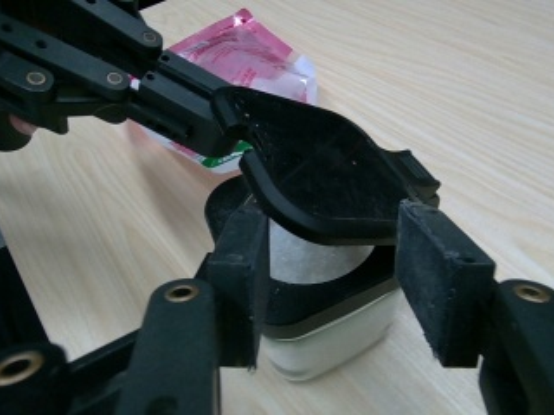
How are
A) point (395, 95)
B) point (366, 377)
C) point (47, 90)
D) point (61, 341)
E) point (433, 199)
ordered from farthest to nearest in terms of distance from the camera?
point (395, 95)
point (61, 341)
point (366, 377)
point (433, 199)
point (47, 90)

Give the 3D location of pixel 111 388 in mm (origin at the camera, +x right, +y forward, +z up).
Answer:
(-28, 66, -31)

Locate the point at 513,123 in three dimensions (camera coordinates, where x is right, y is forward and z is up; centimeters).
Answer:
(19.0, 28.8, 6.8)

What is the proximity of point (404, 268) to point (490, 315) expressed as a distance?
1.03 inches

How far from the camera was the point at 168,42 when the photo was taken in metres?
0.427

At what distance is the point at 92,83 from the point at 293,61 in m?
0.226

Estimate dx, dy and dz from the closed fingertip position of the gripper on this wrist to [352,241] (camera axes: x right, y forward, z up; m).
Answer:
(0.008, 0.008, -0.004)

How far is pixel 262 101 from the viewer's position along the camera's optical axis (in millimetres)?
147

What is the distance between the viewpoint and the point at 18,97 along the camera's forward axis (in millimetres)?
129

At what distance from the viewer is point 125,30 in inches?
5.76

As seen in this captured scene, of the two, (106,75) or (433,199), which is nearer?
(106,75)

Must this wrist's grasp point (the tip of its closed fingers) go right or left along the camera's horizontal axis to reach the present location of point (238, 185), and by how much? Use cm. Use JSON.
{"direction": "left", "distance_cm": 3.3}

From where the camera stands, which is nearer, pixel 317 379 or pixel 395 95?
pixel 317 379

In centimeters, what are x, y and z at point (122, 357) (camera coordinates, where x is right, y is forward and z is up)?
(-2.7, 6.8, -2.6)

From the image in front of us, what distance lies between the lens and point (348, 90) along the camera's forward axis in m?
0.337

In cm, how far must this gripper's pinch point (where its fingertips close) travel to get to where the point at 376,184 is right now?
3.7

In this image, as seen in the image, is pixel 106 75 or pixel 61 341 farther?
pixel 61 341

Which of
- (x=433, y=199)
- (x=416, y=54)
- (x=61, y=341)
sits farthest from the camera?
(x=416, y=54)

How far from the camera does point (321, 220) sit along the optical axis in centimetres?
11.7

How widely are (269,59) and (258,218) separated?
0.262 m

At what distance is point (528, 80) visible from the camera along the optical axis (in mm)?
322

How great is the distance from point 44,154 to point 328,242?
30.0 centimetres

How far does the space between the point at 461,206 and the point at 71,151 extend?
1.010ft

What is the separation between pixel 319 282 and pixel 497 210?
0.557 feet

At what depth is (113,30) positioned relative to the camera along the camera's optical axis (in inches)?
5.77

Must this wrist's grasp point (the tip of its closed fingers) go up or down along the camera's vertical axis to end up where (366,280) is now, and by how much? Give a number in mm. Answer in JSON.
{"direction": "down", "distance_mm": 20}

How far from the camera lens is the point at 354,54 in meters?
0.375
